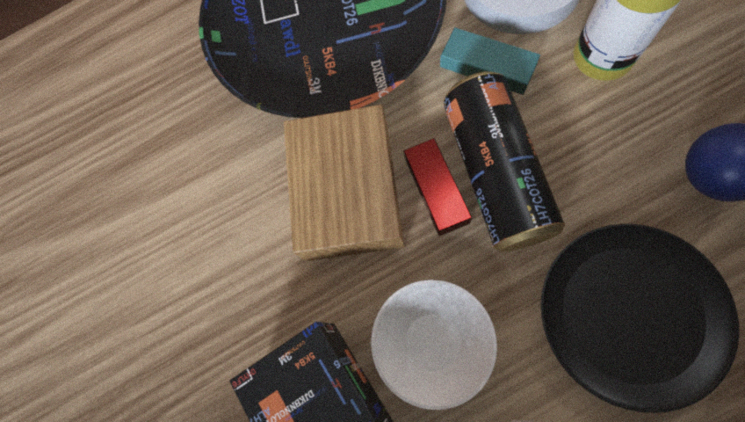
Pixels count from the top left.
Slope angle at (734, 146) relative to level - 24°
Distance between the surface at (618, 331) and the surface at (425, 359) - 5.6 inches
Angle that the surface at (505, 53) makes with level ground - 0°
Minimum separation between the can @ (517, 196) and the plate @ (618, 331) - 0.5 inches
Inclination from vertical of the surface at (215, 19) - 54°
